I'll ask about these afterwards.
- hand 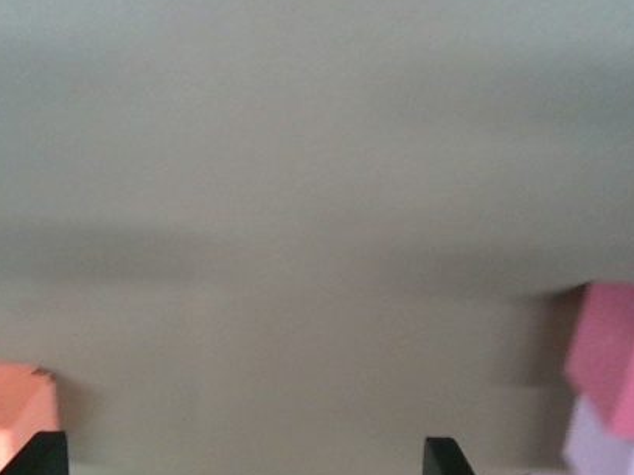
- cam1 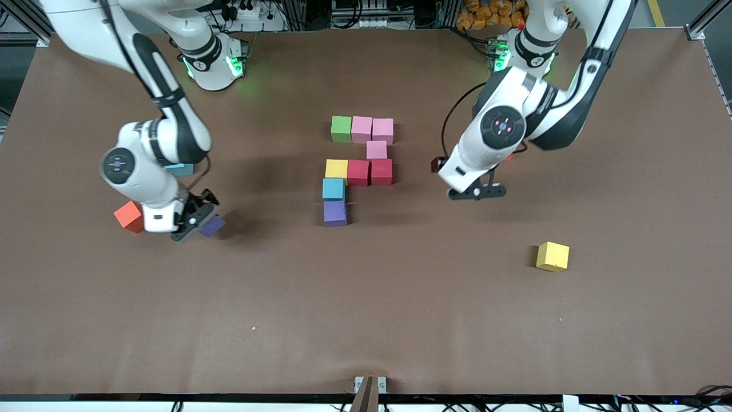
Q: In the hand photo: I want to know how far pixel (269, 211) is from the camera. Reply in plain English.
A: Close to 12.8 inches.
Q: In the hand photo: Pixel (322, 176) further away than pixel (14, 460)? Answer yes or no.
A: Yes
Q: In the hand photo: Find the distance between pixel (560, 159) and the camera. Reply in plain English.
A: 12.4 inches, roughly.
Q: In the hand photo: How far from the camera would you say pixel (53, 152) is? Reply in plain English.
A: Depth: 12.4 inches.
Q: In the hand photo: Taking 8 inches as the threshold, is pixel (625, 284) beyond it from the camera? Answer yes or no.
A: Yes
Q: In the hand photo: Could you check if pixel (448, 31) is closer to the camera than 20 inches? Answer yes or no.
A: Yes
